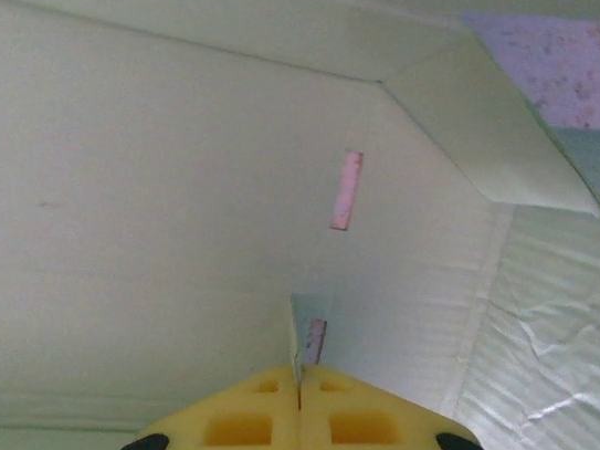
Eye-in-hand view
Operator: Which is further into the scene, the point at <238, 387> or the point at <406, 328>? Use a full sentence.
Robot: Between the point at <238, 387> and the point at <406, 328>, the one lying at greater depth is the point at <406, 328>.
Operator: Depth reading at the point at <274, 112>? Use a full sentence.
Robot: The distance from the camera to the point at <274, 112> is 0.102 metres.
Operator: How far away from the viewer does the point at <263, 168> sit? Use a full sentence.
Robot: In this image, the depth of the point at <263, 168> is roughly 0.104 metres.
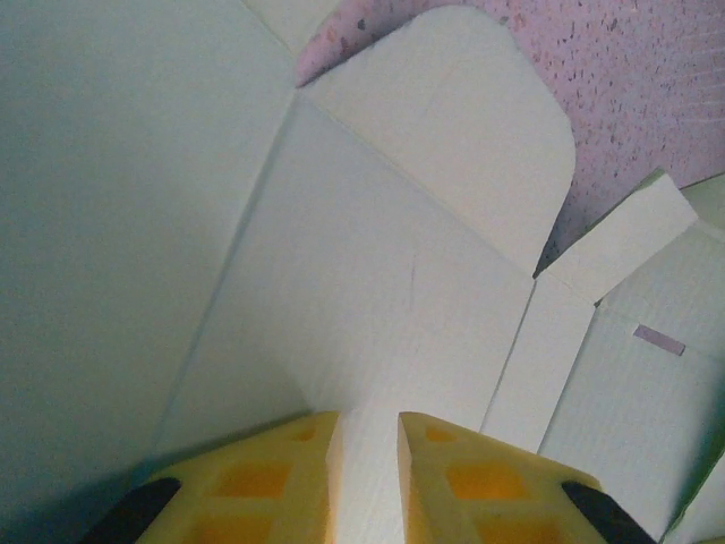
Operator: Which is further into the scene, the point at <692, 246> or the point at <179, 147>? Use a full sentence.
Robot: Between the point at <692, 246> and the point at <179, 147>, the one lying at greater depth is the point at <692, 246>.
Operator: Depth reading at the point at <466, 168>? Use a full sentence.
Robot: The distance from the camera to the point at <466, 168> is 0.114 metres.
Operator: How far away from the viewer does the point at <605, 428> sit? Use a full sentence.
Robot: In this image, the depth of the point at <605, 428> is roughly 0.171 metres.
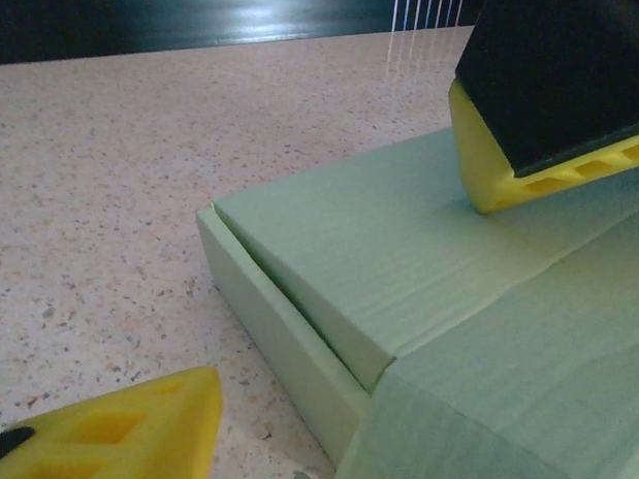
Operator: Which is further into the scene, the point at <201, 432> or the point at <131, 277>? Use a full sentence.
Robot: Between the point at <201, 432> and the point at <131, 277>, the one lying at greater depth is the point at <131, 277>.
Operator: Depth reading at the point at <117, 292>? Use a full sentence.
Robot: The distance from the camera to the point at <117, 292> is 0.169 metres.
Operator: How far away from the viewer does the point at <133, 10> sit? Use a full sentence.
Robot: In this image, the depth of the point at <133, 10> is roughly 0.407 metres.
